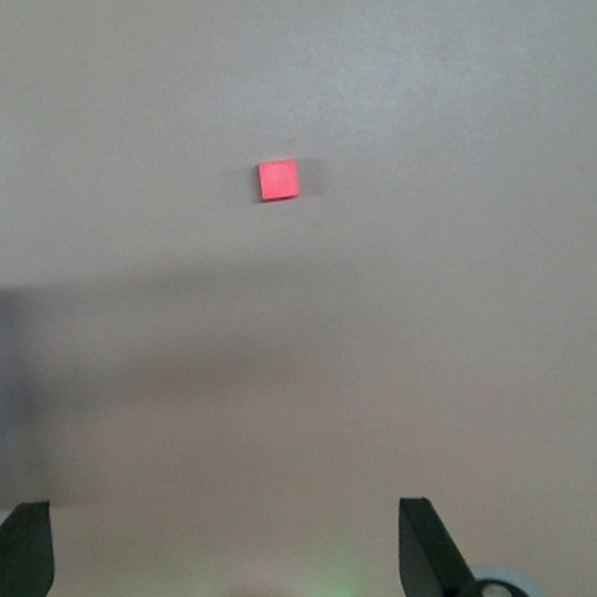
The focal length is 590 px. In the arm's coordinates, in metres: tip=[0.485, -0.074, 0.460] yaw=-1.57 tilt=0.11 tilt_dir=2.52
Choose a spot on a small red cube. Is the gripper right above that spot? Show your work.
Small red cube: pixel (280, 174)
Where the gripper would land: (278, 261)
Gap right in the image ≈ 0.003 m
Gap up in the image ≈ 0.089 m
Image right, in the arm's axes = (cos(yaw), sin(yaw)) = (cos(-1.57), sin(-1.57)) = (0.001, -1.000)
Image up, in the arm's axes = (-sin(yaw), cos(yaw)) = (1.000, 0.001)
Move = gap right × image right + gap up × image up = 0.003 × (0.001, -1.000) + 0.089 × (1.000, 0.001) = (0.089, -0.003) m
Target = tip + move = (0.485, -0.074) + (0.089, -0.003) = (0.574, -0.077) m
Distance to move = √(0.089² + (-0.003)²) = 0.089 m
Lined up (within 0.02 m)? 0.089 ≥ 0.02, so no
